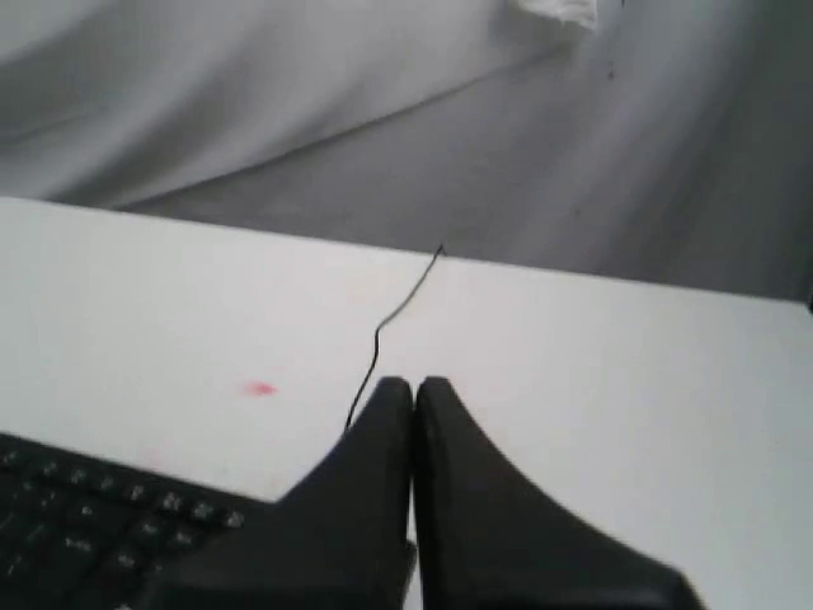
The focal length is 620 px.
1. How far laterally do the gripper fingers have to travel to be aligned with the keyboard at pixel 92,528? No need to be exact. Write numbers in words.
Sixteen centimetres to the left
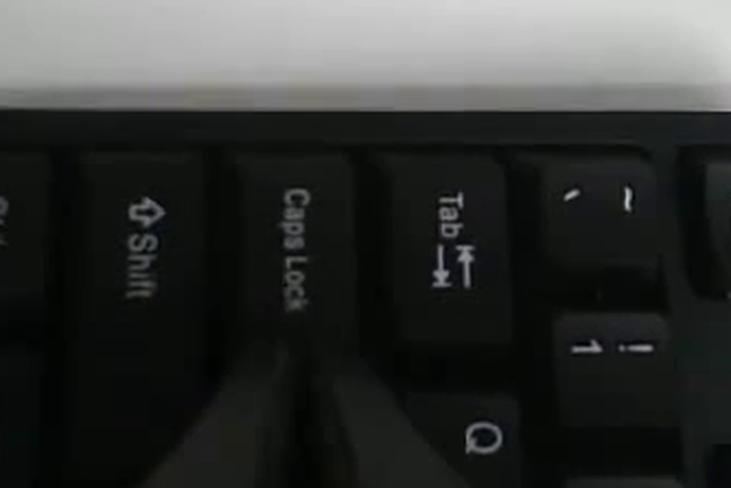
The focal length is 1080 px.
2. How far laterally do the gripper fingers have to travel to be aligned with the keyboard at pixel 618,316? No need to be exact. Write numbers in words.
Four centimetres to the right
